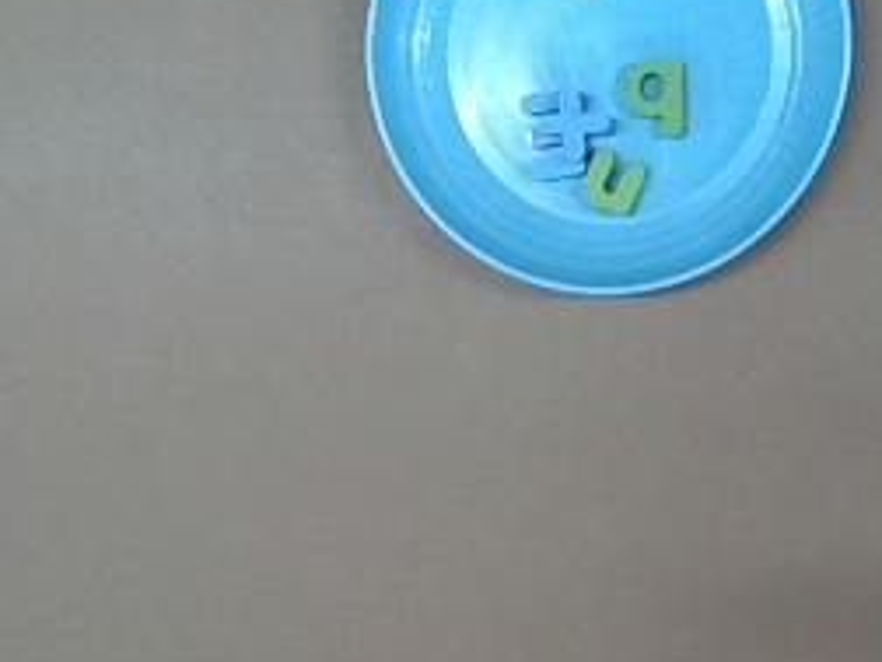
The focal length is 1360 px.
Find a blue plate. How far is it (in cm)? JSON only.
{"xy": [614, 1], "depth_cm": 57.0}
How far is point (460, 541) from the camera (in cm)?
61.7
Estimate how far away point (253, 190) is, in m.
0.597
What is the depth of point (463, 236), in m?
0.573
